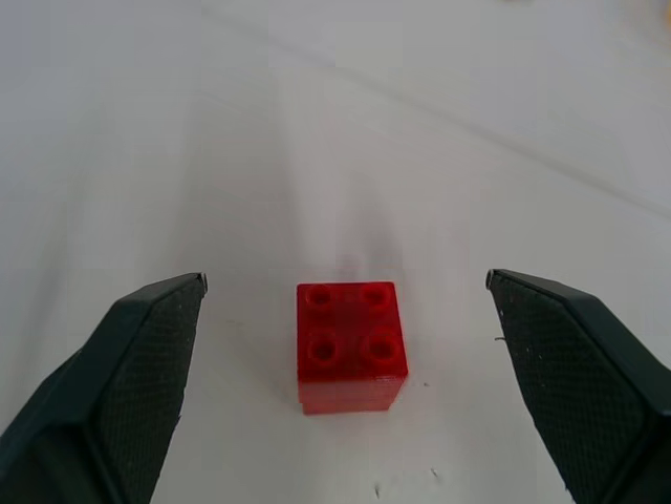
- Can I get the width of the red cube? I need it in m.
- Measured across, the red cube comes to 0.030 m.
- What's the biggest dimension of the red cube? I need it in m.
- Tip to tip, the red cube measures about 0.043 m.
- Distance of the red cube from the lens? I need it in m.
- The camera depth at the red cube is 0.116 m.
